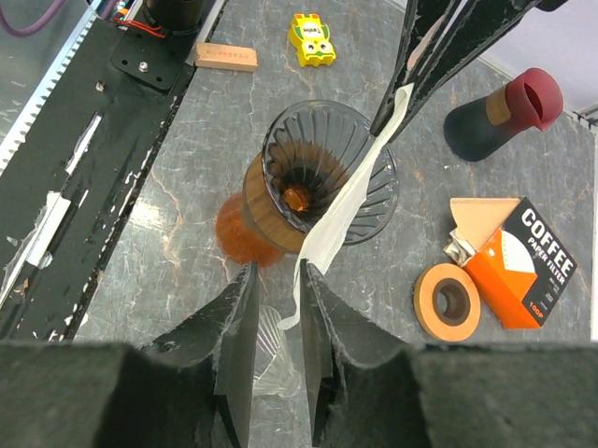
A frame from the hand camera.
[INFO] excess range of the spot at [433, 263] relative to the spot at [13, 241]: 19.5 centimetres
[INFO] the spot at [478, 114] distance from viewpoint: 57.1 centimetres
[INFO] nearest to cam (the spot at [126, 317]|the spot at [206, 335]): the spot at [206, 335]
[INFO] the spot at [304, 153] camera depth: 32.7 centimetres
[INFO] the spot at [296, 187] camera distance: 35.5 centimetres
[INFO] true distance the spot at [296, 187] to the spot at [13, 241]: 26.8 centimetres
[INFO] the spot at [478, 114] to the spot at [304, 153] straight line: 36.0 centimetres
